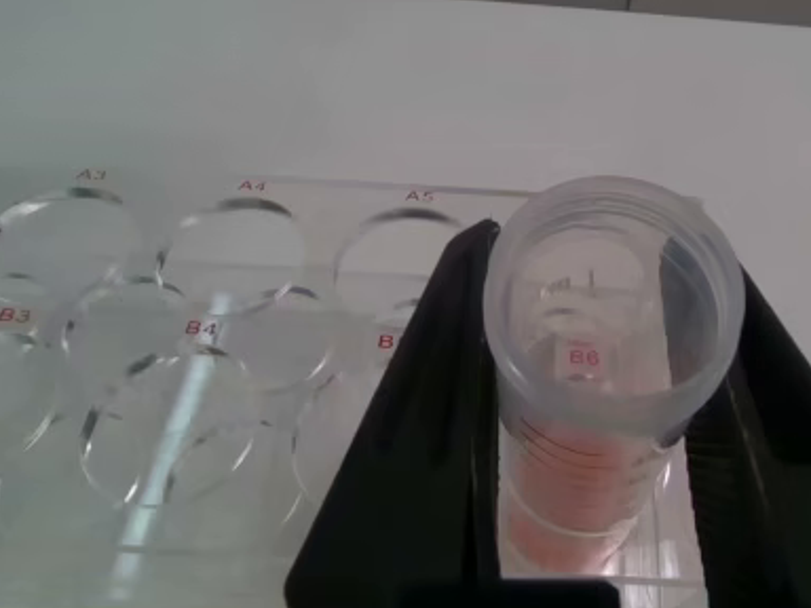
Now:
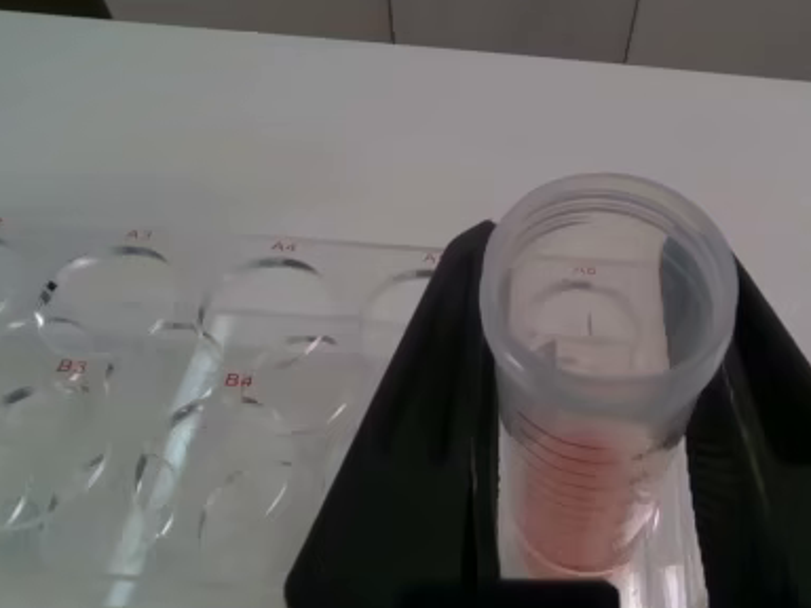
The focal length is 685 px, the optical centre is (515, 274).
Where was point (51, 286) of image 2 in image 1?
out of view
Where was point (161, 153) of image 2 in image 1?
[132, 100]
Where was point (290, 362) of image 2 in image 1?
[260, 311]
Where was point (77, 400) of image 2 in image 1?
[23, 354]
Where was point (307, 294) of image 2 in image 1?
[278, 238]
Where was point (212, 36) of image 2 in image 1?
out of view
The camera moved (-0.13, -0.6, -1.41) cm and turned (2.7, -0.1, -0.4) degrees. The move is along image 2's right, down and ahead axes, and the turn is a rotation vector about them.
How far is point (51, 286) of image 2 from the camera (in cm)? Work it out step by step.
Match in image 1: out of view, so can't triangulate
Depth ≈ 15.5 cm
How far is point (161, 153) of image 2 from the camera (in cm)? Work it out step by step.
Match in image 1: (132, 100)
Lens distortion: small
With the camera's turn undone = (132, 100) rotated by (-2.7, 0.1, 0.4) degrees = (139, 132)
Disparity in x = 139 - 161 = -22 px
Pixels from centre = 139 - 515 = -376 px
Depth = (focal length * move right - pixels from centre * move ahead) / disparity = (685 * (-0.13) - (-376) * (-1.41)) / (-22) = (-89.05 - 530.16) / (-22) = -619.21 / (-22) = 28.1 cm
